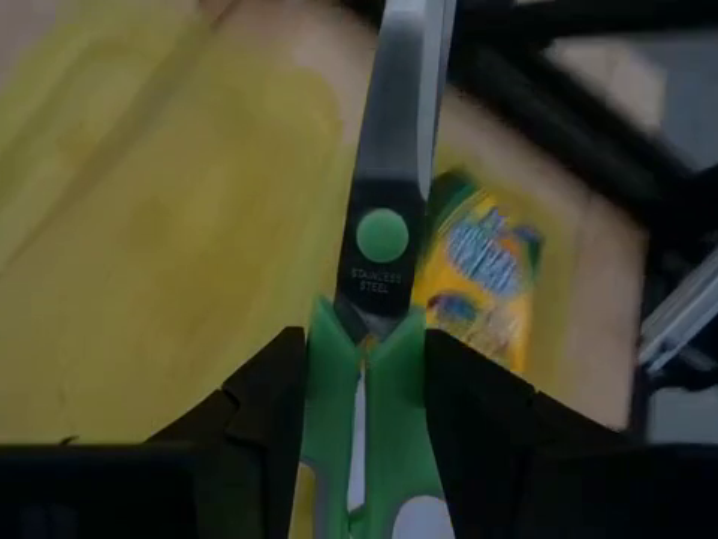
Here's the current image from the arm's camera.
Prompt: The crayon box near x=479, y=277 or the green-handled scissors near x=379, y=238, farther from camera?
Response: The crayon box

Prompt: Tell me the distance from the viewpoint to the blades near x=403, y=104. In cm, please.
Response: About 9.8 cm

Prompt: distance camera the spot at pixel x=80, y=78
In cm, please.
Response: About 21.9 cm

Prompt: Quick one: depth of the spot at pixel x=534, y=256? In cm, please.
Response: About 27.8 cm

Prompt: Camera distance of the spot at pixel x=521, y=321? In cm, please.
Response: About 25.8 cm

Prompt: Distance between the blades near x=403, y=104 and the green-handled scissors near x=379, y=238 please
In cm, please.
Response: About 2.8 cm

